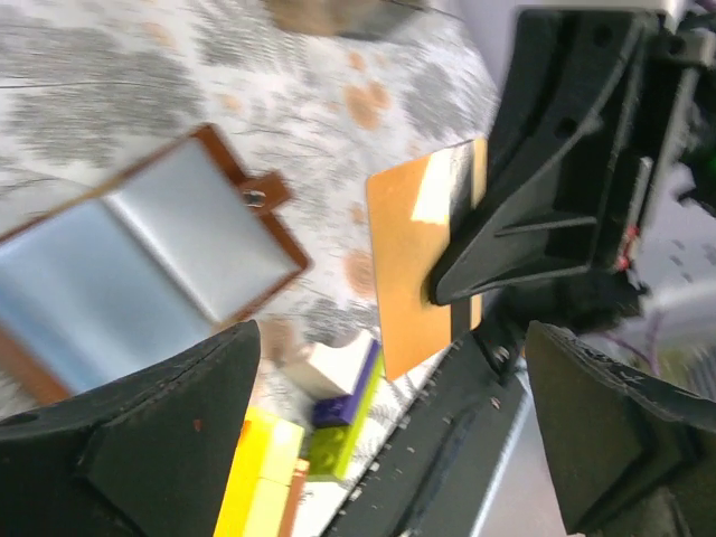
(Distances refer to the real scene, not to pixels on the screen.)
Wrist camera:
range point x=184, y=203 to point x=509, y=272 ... 17.4 centimetres
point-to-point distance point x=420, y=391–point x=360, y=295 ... 9.9 centimetres
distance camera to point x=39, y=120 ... 25.9 centimetres
